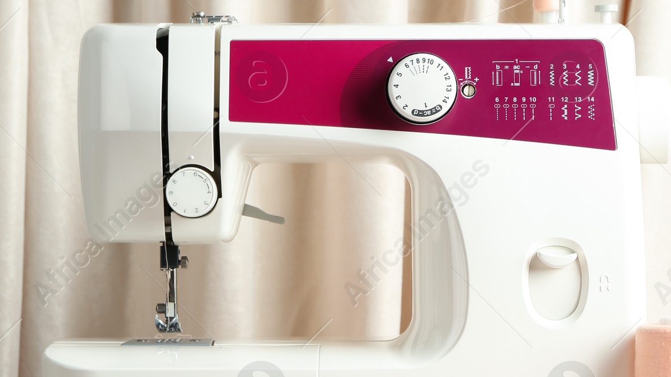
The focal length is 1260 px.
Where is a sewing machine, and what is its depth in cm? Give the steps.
Position in the image: (467, 236)
Edges: (48, 349), (638, 228)
Span in the image = sqrt((638 - 48)**2 + (349 - 228)**2) = 602 px
Actual span ~ 37.8 cm
Distance from the camera = focal length * actual span / span in the image = 1260 * 37.8 / 602 = 79.1 cm
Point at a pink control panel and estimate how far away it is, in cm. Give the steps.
Position in the image: (478, 66)
Edges: (229, 77), (609, 94)
Span in the image = sqrt((609 - 229)**2 + (94 - 77)**2) = 380 px
Actual span ~ 24.0 cm
Distance from the camera = focal length * actual span / span in the image = 1260 * 24.0 / 380 = 79.6 cm
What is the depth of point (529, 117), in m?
0.798
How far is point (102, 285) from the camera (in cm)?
116.3
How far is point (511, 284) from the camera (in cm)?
78.7
